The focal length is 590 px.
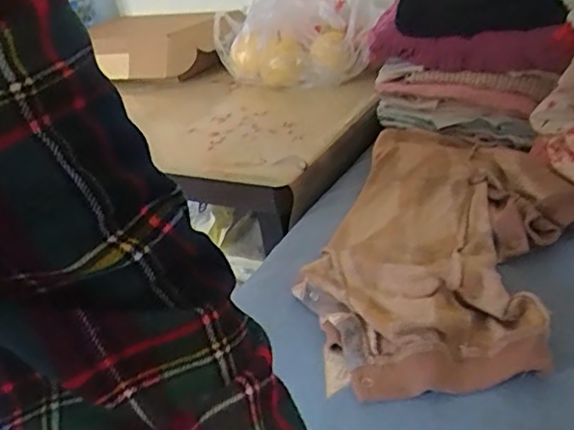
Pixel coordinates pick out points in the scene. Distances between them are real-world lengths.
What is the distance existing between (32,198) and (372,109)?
802 mm

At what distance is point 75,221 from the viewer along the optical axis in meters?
0.178

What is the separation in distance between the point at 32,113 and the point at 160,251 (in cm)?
5.9

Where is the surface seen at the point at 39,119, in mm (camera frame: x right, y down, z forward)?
(-70, -27, 167)

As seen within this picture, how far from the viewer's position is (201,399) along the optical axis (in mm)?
186

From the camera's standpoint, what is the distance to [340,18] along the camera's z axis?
1.051 meters

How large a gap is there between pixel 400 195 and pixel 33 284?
589mm

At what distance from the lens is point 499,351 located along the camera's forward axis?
49.5cm

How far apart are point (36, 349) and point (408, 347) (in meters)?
0.361

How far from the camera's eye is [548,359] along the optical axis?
480 mm

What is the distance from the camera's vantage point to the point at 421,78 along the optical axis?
84.2 centimetres

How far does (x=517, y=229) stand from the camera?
0.614 meters

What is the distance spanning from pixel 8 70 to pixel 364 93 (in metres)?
0.819

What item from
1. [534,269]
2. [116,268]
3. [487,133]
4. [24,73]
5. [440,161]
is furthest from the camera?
[487,133]

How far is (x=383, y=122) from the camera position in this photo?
923 millimetres

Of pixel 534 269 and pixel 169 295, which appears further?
pixel 534 269

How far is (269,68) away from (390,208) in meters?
0.435

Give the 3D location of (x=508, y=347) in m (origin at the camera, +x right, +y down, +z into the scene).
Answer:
(0.186, 0.112, 0.495)

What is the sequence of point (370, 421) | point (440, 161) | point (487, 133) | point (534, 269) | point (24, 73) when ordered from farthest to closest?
point (487, 133) → point (440, 161) → point (534, 269) → point (370, 421) → point (24, 73)

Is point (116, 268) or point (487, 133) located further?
point (487, 133)

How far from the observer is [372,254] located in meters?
0.587

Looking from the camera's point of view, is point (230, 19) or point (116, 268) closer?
point (116, 268)

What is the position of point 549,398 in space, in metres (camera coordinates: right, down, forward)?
(0.209, 0.146, 0.467)
